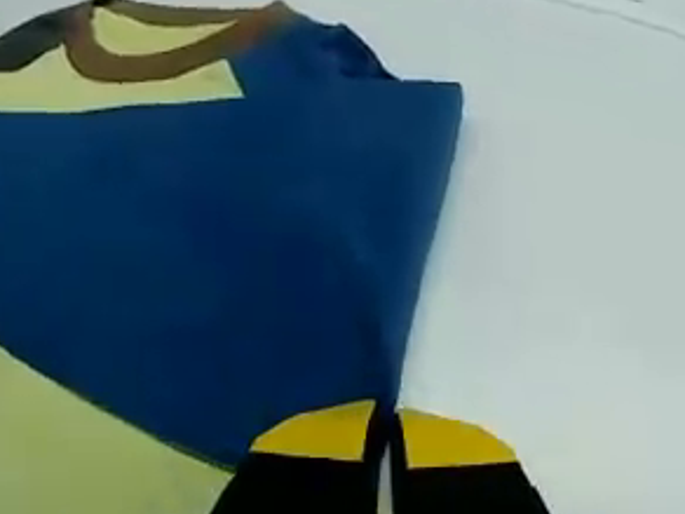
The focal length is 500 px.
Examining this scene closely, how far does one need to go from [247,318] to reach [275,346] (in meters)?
0.012

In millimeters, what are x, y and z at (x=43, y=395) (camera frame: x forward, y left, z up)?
(140, 100, -50)

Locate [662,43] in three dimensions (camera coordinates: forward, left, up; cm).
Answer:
(19.8, -16.5, 10.5)

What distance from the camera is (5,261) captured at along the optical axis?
0.160m

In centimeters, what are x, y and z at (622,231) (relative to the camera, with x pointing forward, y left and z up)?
(15.3, -9.7, 0.6)

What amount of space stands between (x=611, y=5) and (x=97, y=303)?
280 millimetres

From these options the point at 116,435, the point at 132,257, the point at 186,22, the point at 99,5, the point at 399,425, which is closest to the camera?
the point at 399,425

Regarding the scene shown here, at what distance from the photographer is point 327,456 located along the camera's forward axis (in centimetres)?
9.0

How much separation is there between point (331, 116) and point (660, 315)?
0.134 meters

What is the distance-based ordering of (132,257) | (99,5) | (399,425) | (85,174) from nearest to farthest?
(399,425), (132,257), (85,174), (99,5)

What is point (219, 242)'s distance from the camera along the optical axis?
15.3cm

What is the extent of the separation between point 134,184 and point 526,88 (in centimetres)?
16.2

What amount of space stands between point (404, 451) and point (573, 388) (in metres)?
0.066

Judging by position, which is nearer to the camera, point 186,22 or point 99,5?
point 186,22

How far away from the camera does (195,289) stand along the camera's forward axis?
0.482ft

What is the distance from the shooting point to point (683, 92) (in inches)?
7.13

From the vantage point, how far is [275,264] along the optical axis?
0.483 ft

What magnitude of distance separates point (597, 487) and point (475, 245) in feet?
0.283

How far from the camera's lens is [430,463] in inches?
3.50

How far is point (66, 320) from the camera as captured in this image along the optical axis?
0.484 ft

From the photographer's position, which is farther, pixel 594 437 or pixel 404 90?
pixel 404 90

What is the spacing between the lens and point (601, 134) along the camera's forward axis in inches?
6.83
